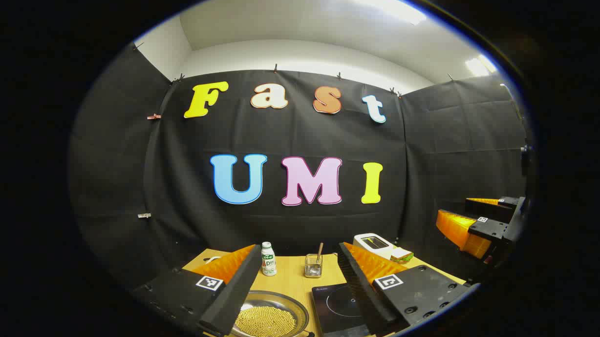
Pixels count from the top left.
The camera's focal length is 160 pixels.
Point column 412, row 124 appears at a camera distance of 93.2 centimetres.
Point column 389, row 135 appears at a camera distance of 95.2 centimetres.
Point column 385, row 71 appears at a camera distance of 109.2 centimetres.
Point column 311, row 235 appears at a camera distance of 84.5 centimetres.
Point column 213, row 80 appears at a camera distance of 88.8 centimetres.
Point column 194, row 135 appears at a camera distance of 83.7 centimetres.
